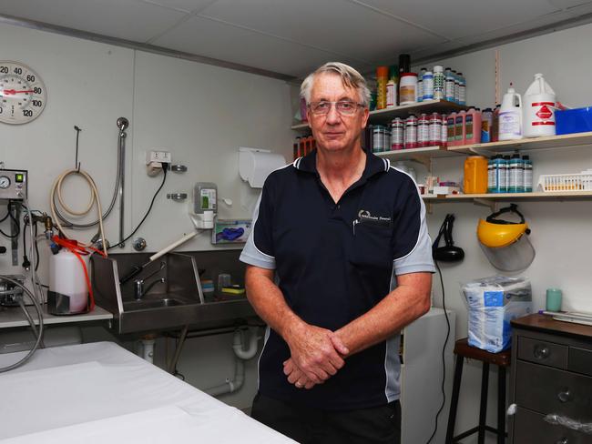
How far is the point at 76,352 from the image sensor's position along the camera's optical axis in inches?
81.7

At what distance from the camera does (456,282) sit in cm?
308

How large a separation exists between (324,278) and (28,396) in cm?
95

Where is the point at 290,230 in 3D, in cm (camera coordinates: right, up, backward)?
(-2, -3, -160)

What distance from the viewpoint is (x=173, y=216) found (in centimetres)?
311

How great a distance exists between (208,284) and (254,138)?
1.01 meters

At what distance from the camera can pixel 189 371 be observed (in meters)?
3.19

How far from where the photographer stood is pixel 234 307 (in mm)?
2811

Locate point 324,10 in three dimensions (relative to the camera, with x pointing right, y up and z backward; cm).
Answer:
(13, 98, -244)

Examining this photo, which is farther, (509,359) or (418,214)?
(509,359)

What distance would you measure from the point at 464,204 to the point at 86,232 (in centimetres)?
209

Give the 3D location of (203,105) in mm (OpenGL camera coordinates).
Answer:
(-568, 720, -3232)

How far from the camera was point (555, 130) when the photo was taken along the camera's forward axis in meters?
2.38

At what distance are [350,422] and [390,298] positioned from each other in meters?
0.38

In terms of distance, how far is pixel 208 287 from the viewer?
10.5ft

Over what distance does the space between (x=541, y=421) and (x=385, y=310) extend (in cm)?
131

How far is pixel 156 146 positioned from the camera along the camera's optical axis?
119 inches

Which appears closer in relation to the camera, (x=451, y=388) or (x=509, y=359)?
(x=509, y=359)

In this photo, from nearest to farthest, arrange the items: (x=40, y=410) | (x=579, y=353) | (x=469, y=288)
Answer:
(x=40, y=410)
(x=579, y=353)
(x=469, y=288)

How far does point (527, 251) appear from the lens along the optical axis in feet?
8.96

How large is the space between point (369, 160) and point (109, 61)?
185 centimetres

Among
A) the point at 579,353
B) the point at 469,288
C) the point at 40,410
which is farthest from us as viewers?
the point at 469,288

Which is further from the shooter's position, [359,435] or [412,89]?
[412,89]
